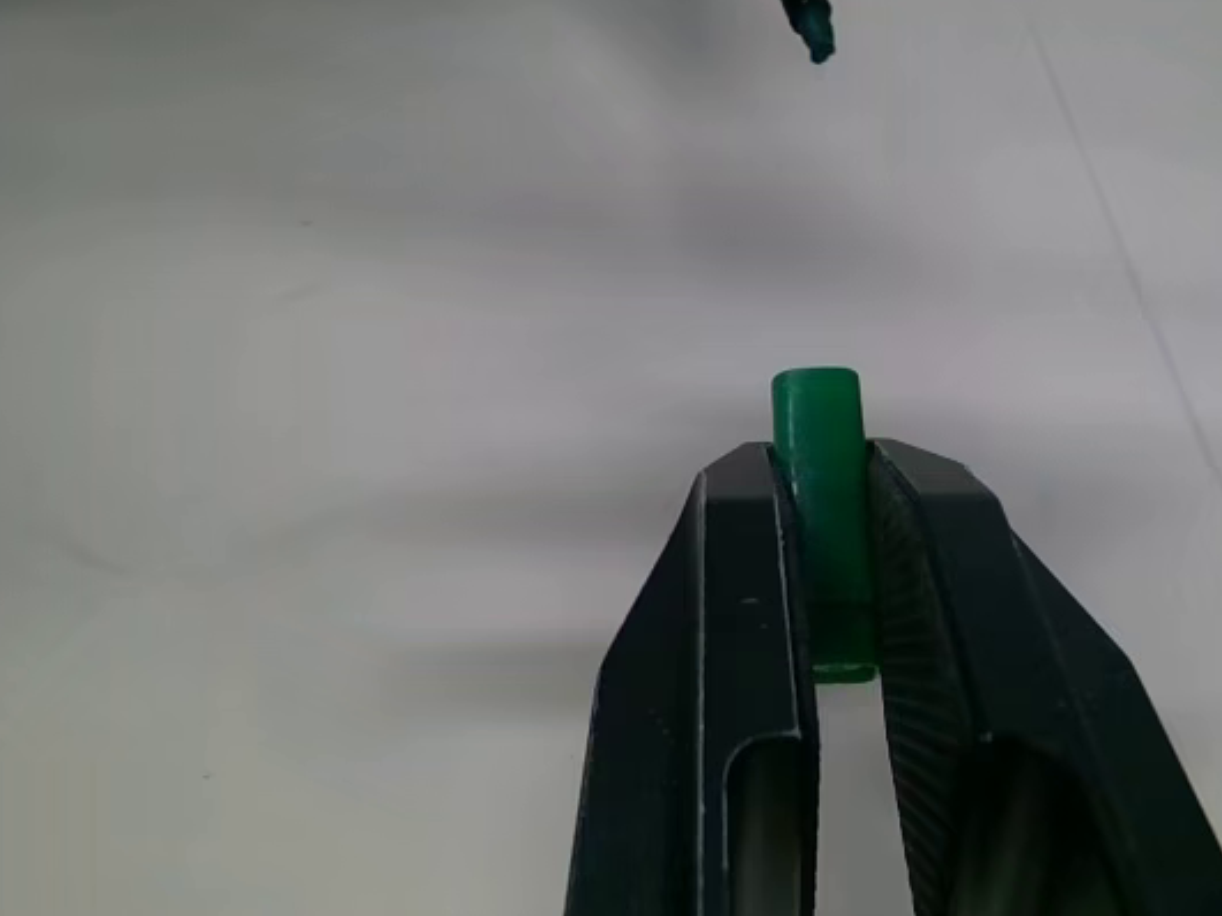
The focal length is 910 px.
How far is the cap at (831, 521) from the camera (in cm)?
9.8
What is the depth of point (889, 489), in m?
0.082
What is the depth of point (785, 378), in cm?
10.1
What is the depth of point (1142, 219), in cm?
31.6
